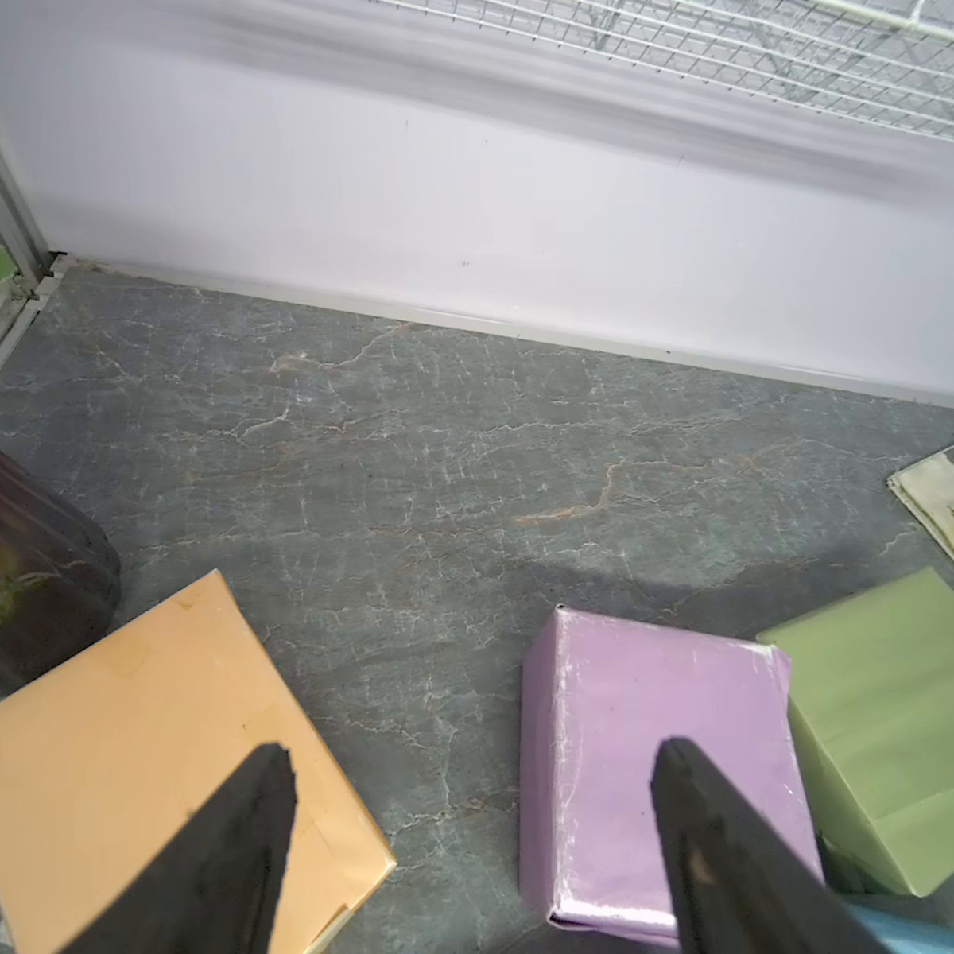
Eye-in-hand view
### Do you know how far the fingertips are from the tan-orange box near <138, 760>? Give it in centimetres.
Approximately 22.4 cm

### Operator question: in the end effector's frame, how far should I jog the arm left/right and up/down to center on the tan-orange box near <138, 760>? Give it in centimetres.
14.8 cm to the left, 13.4 cm down

